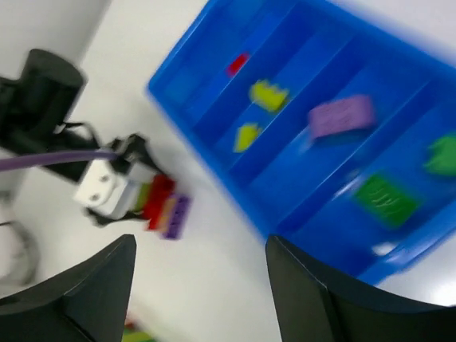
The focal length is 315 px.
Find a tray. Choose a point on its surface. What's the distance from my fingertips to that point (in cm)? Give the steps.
Where the fingertips would meet: at (200, 241), depth ≈ 14.9 cm
Tray: at (208, 119), depth ≈ 38.9 cm
Ahead = object depth − fingertip depth = 38.9 − 14.9 = 24.0 cm
Right of the fingertips ≈ 0.6 cm
Down from the fingertips ≈ -11.5 cm
Straight-line distance = √(ahead² + right² + down²) = √(24.0² + 0.6² + (-11.5)²) = 26.6 cm
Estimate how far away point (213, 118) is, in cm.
39.1
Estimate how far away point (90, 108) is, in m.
0.631
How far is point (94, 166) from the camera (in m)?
0.301
